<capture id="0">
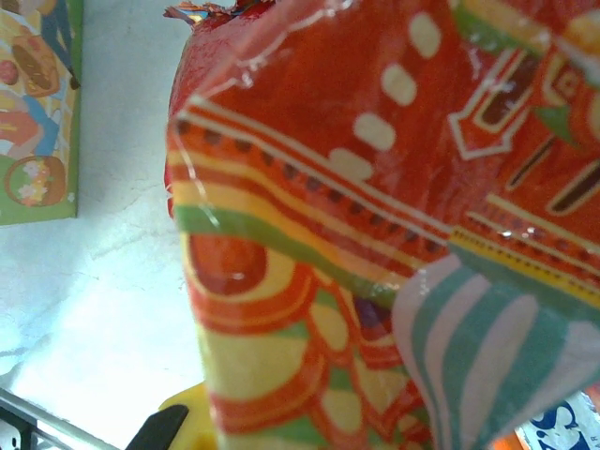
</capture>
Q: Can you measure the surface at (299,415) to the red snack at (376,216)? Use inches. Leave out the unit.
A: 1.4
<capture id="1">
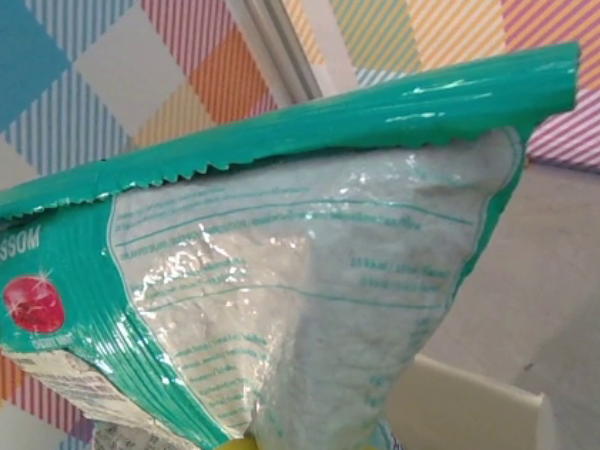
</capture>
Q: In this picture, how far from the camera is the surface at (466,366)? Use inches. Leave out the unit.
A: 17.5
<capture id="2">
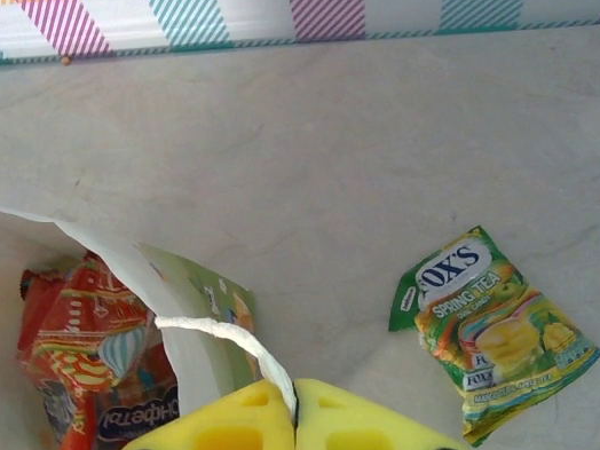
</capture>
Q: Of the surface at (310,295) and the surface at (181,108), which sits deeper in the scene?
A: surface at (181,108)
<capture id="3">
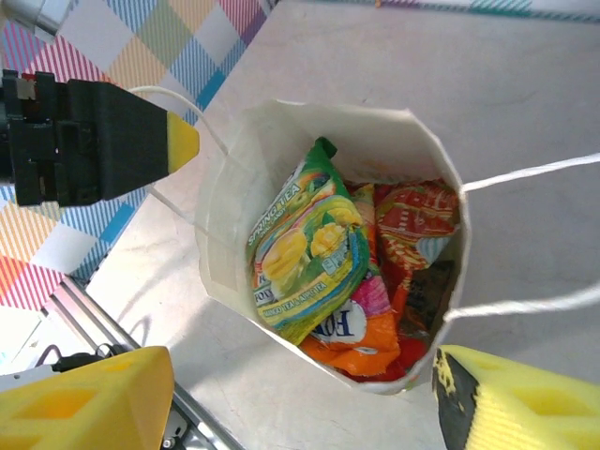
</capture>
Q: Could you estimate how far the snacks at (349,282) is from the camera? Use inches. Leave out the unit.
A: 10.0
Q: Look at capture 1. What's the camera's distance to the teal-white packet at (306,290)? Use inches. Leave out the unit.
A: 2.5
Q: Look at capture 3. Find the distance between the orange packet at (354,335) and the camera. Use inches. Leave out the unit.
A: 10.7
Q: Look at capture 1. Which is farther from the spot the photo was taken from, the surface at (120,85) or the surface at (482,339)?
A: surface at (120,85)
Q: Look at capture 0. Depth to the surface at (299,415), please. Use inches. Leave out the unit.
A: 2.0
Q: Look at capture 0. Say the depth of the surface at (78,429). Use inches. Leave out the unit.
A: 13.6
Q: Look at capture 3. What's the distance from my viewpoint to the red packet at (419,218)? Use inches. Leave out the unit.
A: 10.9
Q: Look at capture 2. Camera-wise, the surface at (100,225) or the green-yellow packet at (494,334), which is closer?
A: green-yellow packet at (494,334)
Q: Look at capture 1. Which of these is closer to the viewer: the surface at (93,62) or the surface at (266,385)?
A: surface at (266,385)
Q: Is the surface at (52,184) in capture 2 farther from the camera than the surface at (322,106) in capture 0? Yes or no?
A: Yes.
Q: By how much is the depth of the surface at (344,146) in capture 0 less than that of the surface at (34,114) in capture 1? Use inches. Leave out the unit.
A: 15.8
